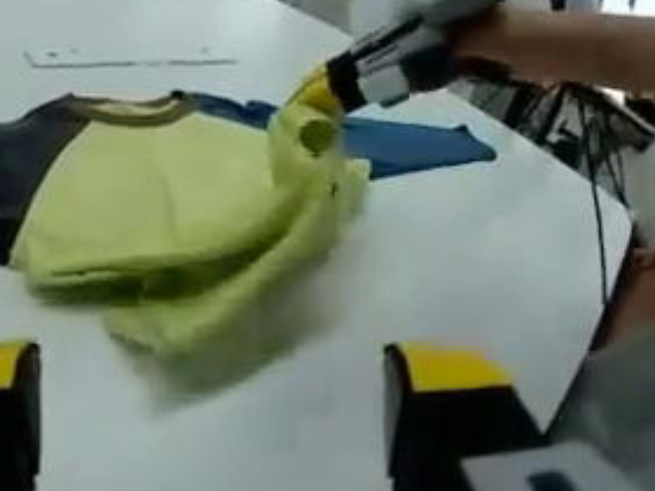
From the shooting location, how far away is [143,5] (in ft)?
2.480

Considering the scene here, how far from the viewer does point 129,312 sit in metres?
0.257

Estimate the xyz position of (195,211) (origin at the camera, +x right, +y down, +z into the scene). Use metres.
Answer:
(-0.095, -0.024, 0.346)

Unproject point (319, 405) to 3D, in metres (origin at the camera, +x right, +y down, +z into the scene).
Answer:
(-0.001, 0.090, 0.266)

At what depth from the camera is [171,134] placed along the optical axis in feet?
1.395

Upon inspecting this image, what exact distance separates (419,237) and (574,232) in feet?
0.920

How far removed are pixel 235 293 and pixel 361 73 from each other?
16.8 cm

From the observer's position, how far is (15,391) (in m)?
0.082

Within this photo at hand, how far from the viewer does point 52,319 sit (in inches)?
9.26

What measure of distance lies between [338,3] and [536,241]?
13.193 ft

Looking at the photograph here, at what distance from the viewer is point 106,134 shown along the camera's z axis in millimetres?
385

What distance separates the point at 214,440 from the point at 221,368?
0.154 feet

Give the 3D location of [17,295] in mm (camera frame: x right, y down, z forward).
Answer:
(-168, 35, 235)

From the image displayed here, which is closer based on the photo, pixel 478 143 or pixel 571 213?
pixel 571 213

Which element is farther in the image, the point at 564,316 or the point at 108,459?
the point at 564,316

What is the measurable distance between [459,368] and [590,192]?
2.550 feet

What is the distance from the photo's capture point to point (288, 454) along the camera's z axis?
0.773ft

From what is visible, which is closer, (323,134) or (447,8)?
(447,8)

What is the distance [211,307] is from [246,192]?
15.2 cm

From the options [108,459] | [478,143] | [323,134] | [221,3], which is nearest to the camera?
[108,459]

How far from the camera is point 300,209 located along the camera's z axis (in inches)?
11.56

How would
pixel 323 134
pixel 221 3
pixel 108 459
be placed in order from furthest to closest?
pixel 221 3 > pixel 323 134 > pixel 108 459

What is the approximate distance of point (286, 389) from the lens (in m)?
0.267
